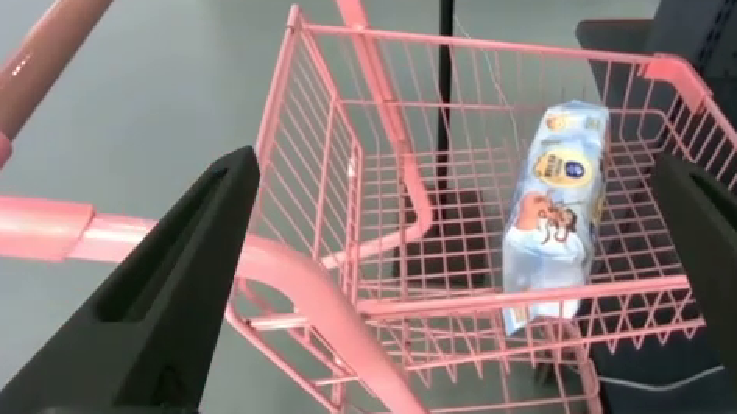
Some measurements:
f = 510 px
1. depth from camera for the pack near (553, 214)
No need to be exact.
about 44 cm
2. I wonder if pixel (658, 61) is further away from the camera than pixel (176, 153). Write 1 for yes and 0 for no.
0
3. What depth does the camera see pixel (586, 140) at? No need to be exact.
about 50 cm
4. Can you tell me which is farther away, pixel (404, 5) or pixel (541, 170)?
pixel (404, 5)
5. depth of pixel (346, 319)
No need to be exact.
about 32 cm
